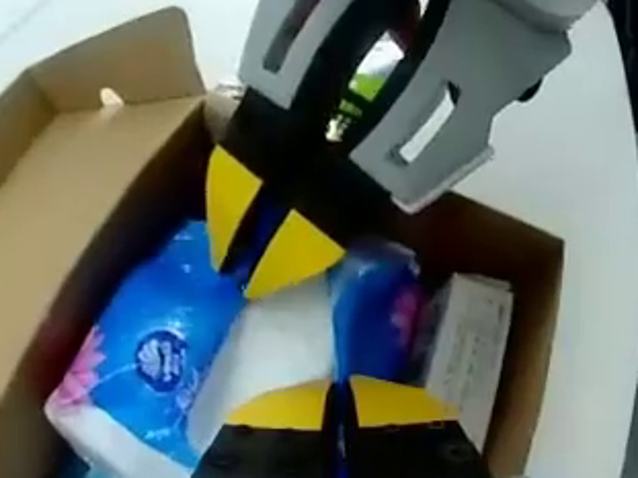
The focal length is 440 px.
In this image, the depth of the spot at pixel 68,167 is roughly 18 cm.
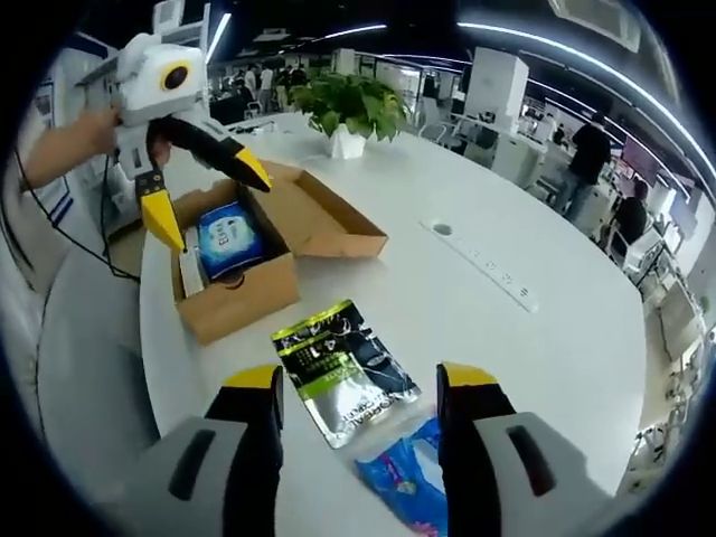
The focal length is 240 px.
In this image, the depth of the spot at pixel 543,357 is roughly 26 cm.
